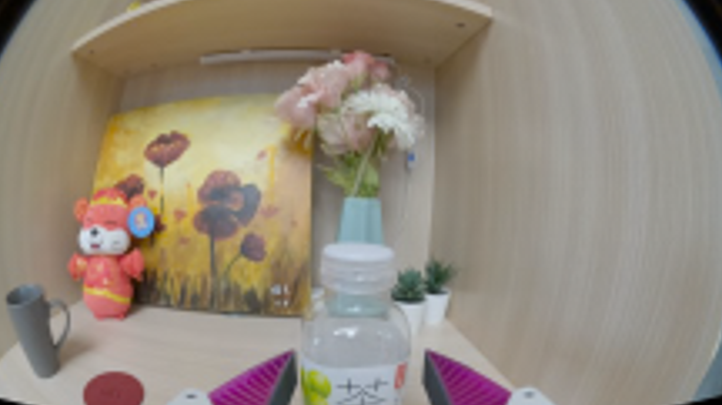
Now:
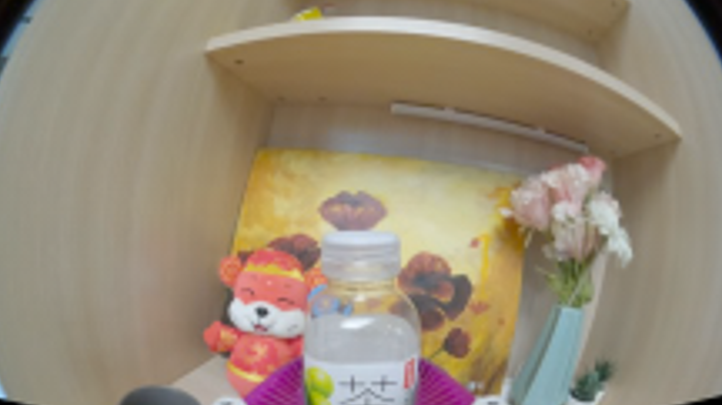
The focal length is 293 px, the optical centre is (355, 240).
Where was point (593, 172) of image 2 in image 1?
[353, 64]
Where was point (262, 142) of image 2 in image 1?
[114, 110]
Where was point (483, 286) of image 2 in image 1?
[270, 191]
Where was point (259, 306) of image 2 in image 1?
[93, 228]
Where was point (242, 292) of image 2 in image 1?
[86, 223]
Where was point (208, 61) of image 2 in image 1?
[74, 58]
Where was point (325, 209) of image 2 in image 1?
[148, 151]
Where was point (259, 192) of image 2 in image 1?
[108, 150]
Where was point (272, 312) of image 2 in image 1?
[101, 232]
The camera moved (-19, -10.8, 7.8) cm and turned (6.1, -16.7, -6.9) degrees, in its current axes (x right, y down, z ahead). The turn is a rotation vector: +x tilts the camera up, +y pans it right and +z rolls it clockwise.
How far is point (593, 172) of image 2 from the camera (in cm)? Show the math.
Same point in image 1: (353, 64)
Lens distortion: too large to triangulate
Depth ≈ 28.0 cm
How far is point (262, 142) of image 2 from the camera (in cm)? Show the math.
Same point in image 1: (114, 110)
Lens distortion: too large to triangulate
Depth ≈ 53.9 cm
